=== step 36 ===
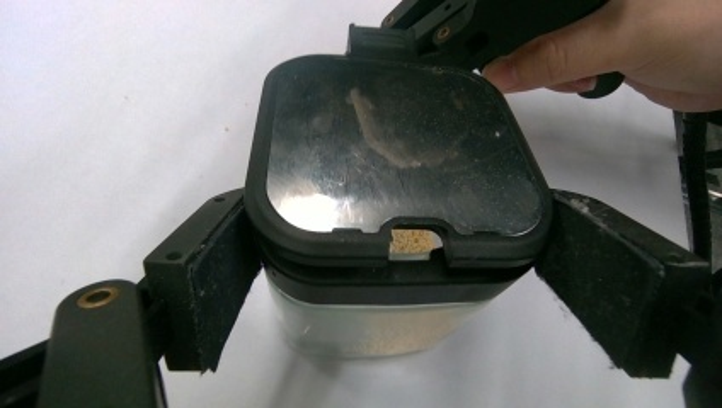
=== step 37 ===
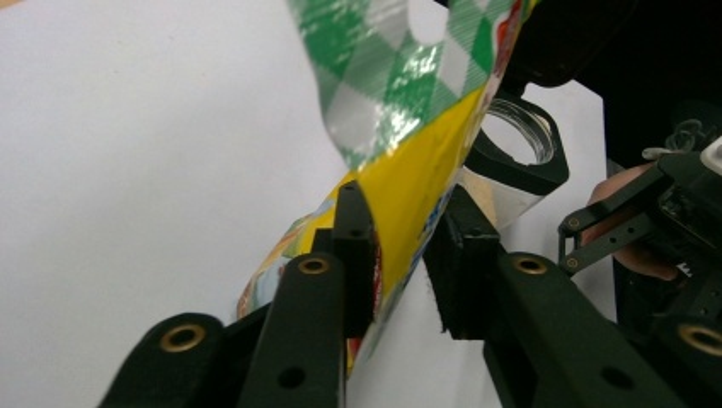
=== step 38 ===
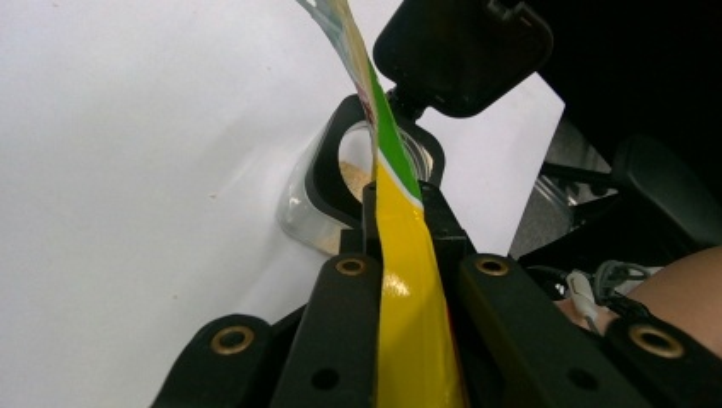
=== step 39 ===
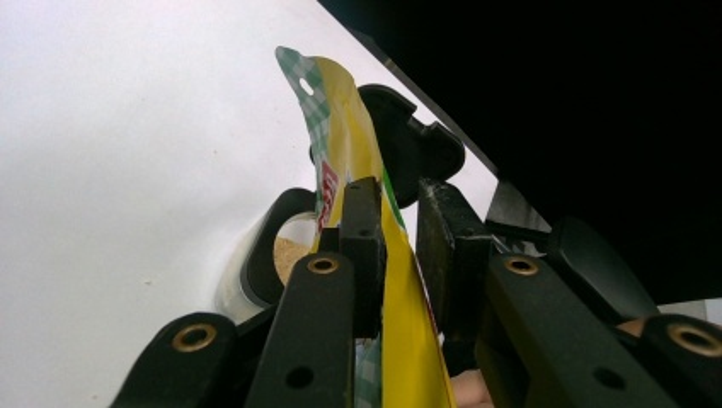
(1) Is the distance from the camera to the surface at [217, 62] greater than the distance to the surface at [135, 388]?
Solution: yes
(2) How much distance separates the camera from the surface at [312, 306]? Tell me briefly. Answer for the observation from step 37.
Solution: Approximately 6.3 centimetres.
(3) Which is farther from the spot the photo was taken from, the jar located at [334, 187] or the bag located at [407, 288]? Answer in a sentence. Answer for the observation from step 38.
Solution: The jar is more distant.
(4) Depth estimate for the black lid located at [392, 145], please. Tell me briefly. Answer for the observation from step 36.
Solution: 8.7 centimetres, roughly.
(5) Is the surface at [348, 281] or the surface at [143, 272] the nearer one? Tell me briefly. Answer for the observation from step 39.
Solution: Closer: the surface at [348, 281]
